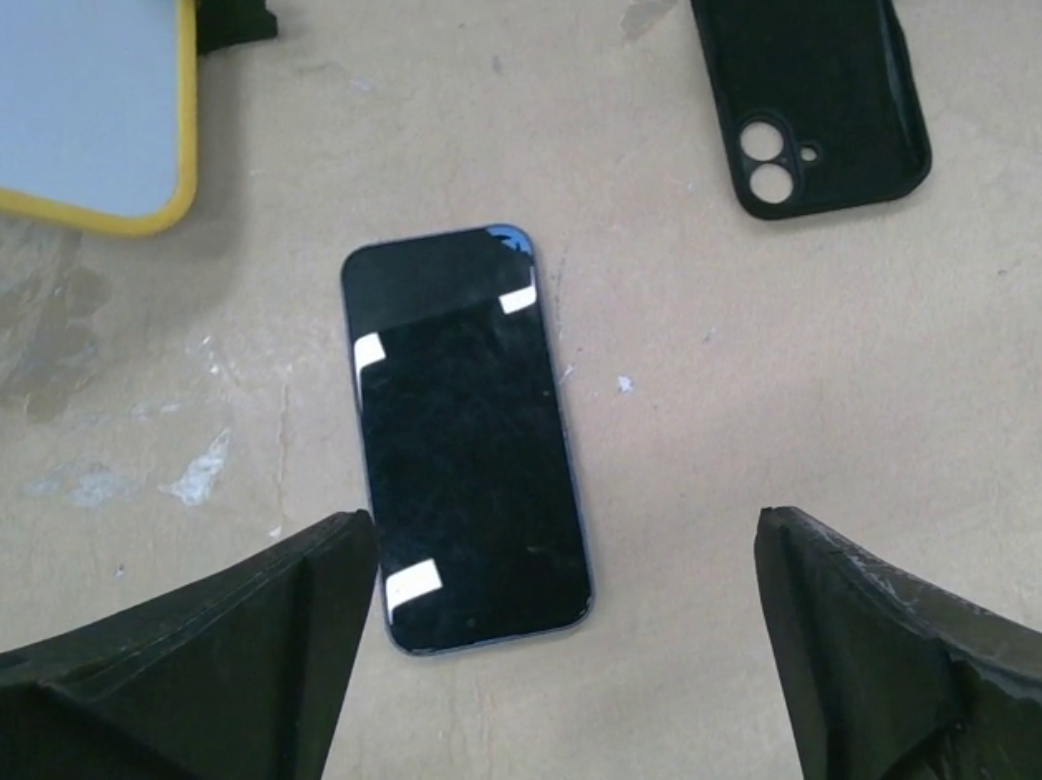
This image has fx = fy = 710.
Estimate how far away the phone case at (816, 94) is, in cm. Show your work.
Physical size ~ 7.6 cm
Edges: (719, 117), (912, 72)
Size in the image = sqrt((912 - 719)**2 + (117 - 72)**2) = 198 px
Depth = focal length * physical size / size in the image = 710 * 7.6 / 198 = 27.3 cm
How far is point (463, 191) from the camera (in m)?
0.27
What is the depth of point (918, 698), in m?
0.08
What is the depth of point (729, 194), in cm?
27.4
